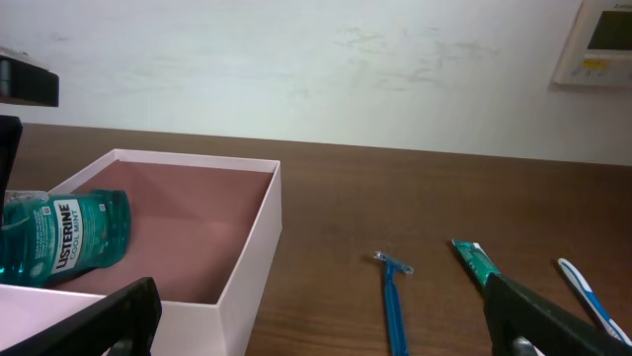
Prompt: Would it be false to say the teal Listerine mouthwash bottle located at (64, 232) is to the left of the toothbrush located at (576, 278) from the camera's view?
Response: no

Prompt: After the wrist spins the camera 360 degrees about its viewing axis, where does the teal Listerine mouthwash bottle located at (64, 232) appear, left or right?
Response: left

